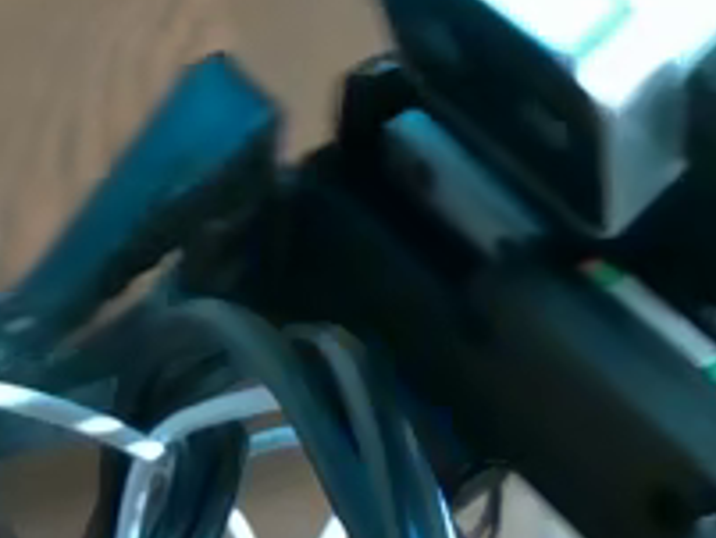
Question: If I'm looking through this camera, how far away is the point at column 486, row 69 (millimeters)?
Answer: 145

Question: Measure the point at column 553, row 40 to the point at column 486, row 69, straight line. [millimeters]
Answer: 20

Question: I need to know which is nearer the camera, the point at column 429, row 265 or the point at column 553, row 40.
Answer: point at column 553, row 40

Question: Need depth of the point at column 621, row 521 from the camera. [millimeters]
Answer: 171

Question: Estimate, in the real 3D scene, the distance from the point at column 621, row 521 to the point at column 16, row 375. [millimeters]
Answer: 91

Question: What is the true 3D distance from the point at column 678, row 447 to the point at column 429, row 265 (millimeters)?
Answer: 53

